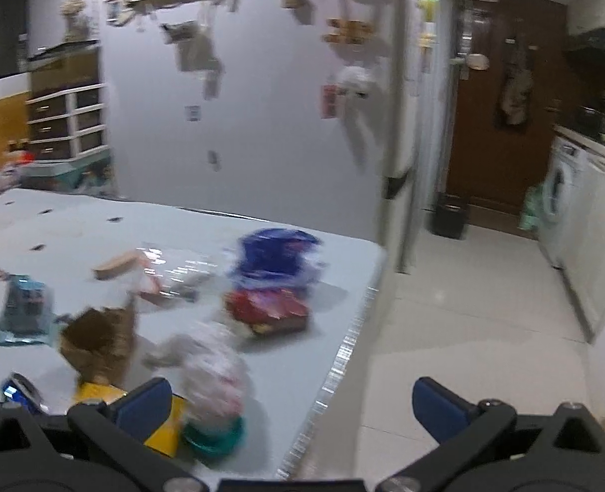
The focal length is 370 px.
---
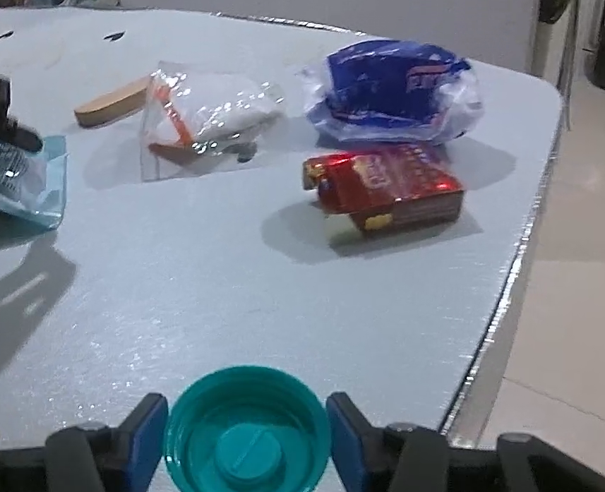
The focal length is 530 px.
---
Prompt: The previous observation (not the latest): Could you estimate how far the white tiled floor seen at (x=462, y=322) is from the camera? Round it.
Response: 1.6 m

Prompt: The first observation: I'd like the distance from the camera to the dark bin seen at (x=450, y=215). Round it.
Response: 2.4 m

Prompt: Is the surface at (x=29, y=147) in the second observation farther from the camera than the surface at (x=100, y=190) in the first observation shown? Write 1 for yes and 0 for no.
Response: 0

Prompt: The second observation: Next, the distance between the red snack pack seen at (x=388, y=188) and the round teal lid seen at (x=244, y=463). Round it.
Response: 0.2 m

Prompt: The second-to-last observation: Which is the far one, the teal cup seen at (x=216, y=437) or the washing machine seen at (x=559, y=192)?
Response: The washing machine

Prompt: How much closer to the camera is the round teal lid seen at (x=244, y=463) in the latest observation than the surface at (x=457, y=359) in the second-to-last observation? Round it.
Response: 1.3 m

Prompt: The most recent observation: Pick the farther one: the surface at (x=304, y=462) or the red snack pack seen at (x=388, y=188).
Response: The red snack pack seen at (x=388, y=188)

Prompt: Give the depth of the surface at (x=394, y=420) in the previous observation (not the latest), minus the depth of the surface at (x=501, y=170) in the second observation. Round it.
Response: 0.8 m

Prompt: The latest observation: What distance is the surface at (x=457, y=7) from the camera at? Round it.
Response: 0.9 m

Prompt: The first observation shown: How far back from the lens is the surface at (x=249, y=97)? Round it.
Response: 1.1 m

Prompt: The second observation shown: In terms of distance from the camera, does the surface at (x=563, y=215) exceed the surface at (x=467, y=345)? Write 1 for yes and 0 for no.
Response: 1

